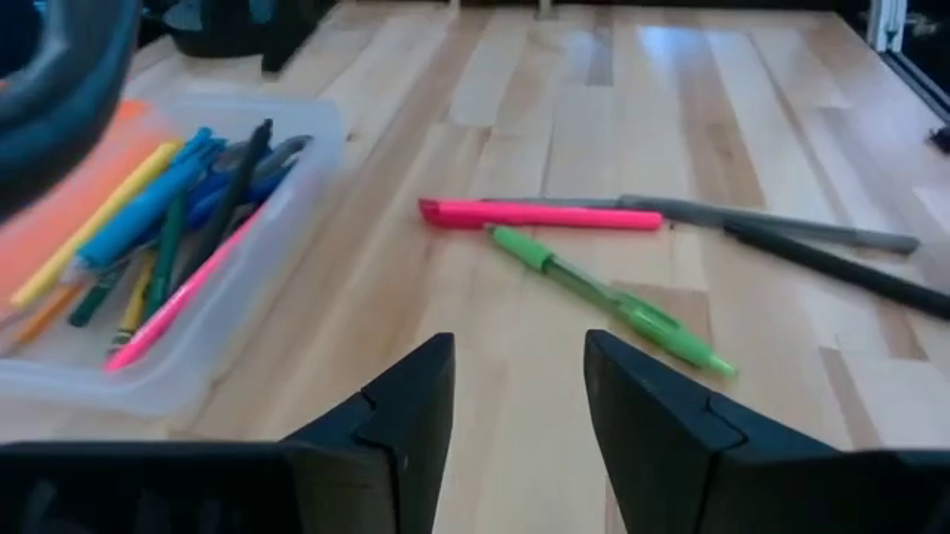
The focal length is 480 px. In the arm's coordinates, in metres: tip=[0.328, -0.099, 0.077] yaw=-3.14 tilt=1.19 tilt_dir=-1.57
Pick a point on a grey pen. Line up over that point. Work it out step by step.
Grey pen: at (772, 224)
Going straight down, the gripper lands at: (505, 510)
Offset right in the picture ~ 0.153 m
Offset up in the picture ~ 0.148 m
Picture right, in the arm's axes = (cos(yaw), sin(yaw)) = (cos(-3.14), sin(-3.14)) = (-1.000, -0.002)
Picture up, in the arm's axes = (-sin(yaw), cos(yaw)) = (0.002, -1.000)
Move = offset right * picture right + offset up * picture up = 0.153 * (-1.000, -0.002) + 0.148 * (0.002, -1.000) = (-0.153, -0.148) m
Goal = tip + move = (0.328, -0.099) + (-0.153, -0.148) = (0.175, -0.247) m
Distance to move = sqrt((-0.153)**2 + (-0.148)**2) = 0.213 m
Lined up before moving (within 0.02 m)? 0.213 >= 0.02, so no
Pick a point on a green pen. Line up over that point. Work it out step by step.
Green pen: at (609, 303)
Going straight down, the gripper lands at: (505, 510)
Offset right in the picture ~ 0.052 m
Offset up in the picture ~ 0.092 m
Picture right, in the arm's axes = (cos(yaw), sin(yaw)) = (cos(-3.14), sin(-3.14)) = (-1.000, -0.002)
Picture up, in the arm's axes = (-sin(yaw), cos(yaw)) = (0.002, -1.000)
Move = offset right * picture right + offset up * picture up = 0.052 * (-1.000, -0.002) + 0.092 * (0.002, -1.000) = (-0.052, -0.092) m
Goal = tip + move = (0.328, -0.099) + (-0.052, -0.092) = (0.276, -0.191) m
Distance to move = sqrt((-0.052)**2 + (-0.092)**2) = 0.106 m
Lined up before moving (within 0.02 m)? 0.106 >= 0.02, so no
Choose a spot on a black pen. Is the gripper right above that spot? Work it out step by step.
Black pen: at (860, 275)
Going straight down, the gripper lands at: (505, 510)
Offset right in the picture ~ 0.177 m
Offset up in the picture ~ 0.105 m
Picture right, in the arm's axes = (cos(yaw), sin(yaw)) = (cos(-3.14), sin(-3.14)) = (-1.000, -0.002)
Picture up, in the arm's axes = (-sin(yaw), cos(yaw)) = (0.002, -1.000)
Move = offset right * picture right + offset up * picture up = 0.177 * (-1.000, -0.002) + 0.105 * (0.002, -1.000) = (-0.177, -0.105) m
Goal = tip + move = (0.328, -0.099) + (-0.177, -0.105) = (0.151, -0.204) m
Distance to move = sqrt((-0.177)**2 + (-0.105)**2) = 0.206 m
Lined up (within 0.02 m)? 0.206 >= 0.02, so no
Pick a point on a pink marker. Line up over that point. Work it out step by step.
Pink marker: at (542, 218)
Going straight down, the gripper lands at: (505, 510)
Offset right in the picture ~ 0.025 m
Offset up in the picture ~ 0.154 m
Picture right, in the arm's axes = (cos(yaw), sin(yaw)) = (cos(-3.14), sin(-3.14)) = (-1.000, -0.002)
Picture up, in the arm's axes = (-sin(yaw), cos(yaw)) = (0.002, -1.000)
Move = offset right * picture right + offset up * picture up = 0.025 * (-1.000, -0.002) + 0.154 * (0.002, -1.000) = (-0.025, -0.154) m
Goal = tip + move = (0.328, -0.099) + (-0.025, -0.154) = (0.303, -0.253) m
Distance to move = sqrt((-0.025)**2 + (-0.154)**2) = 0.156 m
Lined up before moving (within 0.02 m)? 0.156 >= 0.02, so no
